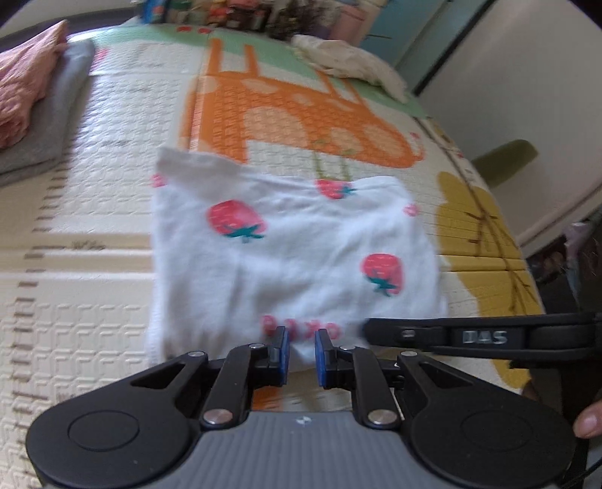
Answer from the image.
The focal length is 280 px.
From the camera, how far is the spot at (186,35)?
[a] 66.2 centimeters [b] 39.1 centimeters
[b] 39.1 centimeters
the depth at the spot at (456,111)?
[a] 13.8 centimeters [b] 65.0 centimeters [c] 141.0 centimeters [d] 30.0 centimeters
[c] 141.0 centimeters
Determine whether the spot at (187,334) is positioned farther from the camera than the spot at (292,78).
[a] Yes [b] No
[b] No
